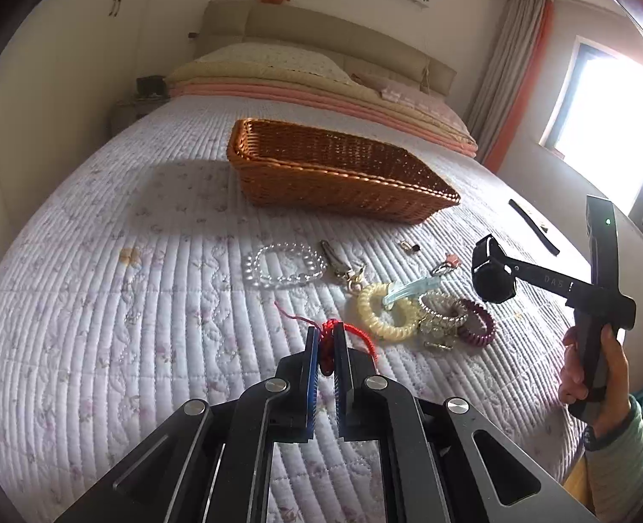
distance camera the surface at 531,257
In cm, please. Looks like 41.9 cm.
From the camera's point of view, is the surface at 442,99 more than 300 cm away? no
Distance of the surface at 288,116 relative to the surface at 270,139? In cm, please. 45.9 cm
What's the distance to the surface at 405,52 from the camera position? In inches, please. About 53.2 in from the camera.
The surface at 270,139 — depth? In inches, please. I'd say 13.8 in.
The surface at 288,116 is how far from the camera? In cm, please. About 72.0 cm from the camera.
